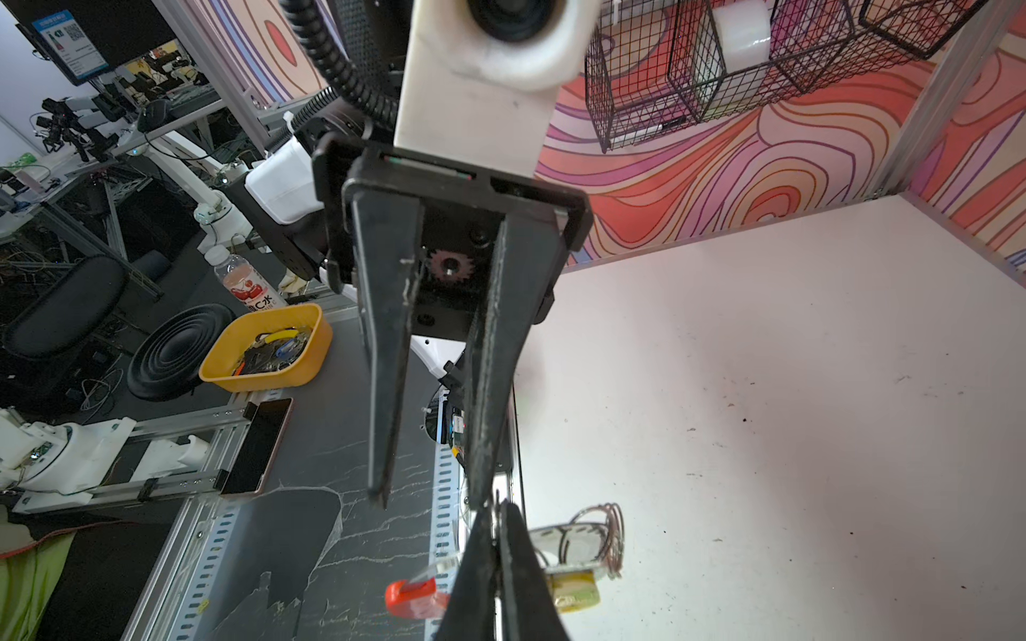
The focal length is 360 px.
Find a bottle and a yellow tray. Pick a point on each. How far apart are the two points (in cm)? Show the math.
Bottle: pixel (243, 281), depth ≈ 76.2 cm
Yellow tray: pixel (265, 321), depth ≈ 78.3 cm
Offset across the image ≈ 8.6 cm
Depth offset = 78.3 − 76.2 = 2.1 cm
Distance = √(offset across the image² + depth offset²) = √(8.6² + 2.1²) = 8.9 cm
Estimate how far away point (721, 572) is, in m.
0.389
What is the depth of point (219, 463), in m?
0.637
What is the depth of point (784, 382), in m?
0.491
